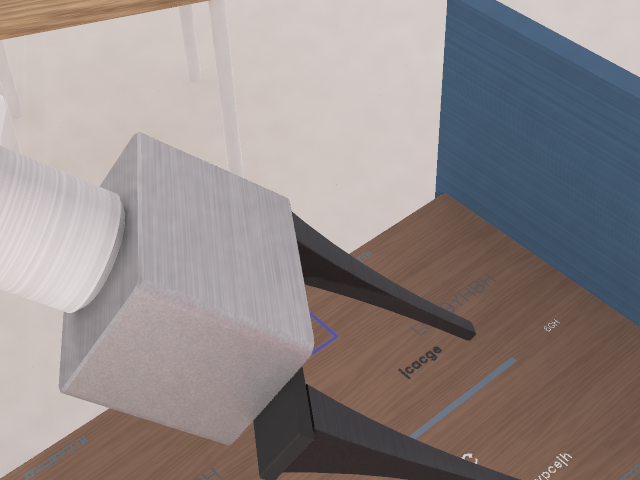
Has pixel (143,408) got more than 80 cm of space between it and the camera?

No.

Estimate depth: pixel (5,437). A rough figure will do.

Looks like 166 cm.

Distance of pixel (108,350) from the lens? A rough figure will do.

Roughly 33 cm.

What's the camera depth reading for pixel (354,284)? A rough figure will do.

43 cm, roughly.

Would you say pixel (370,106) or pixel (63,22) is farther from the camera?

Pixel (370,106) is further away.

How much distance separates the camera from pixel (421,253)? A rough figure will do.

Its depth is about 91 cm.

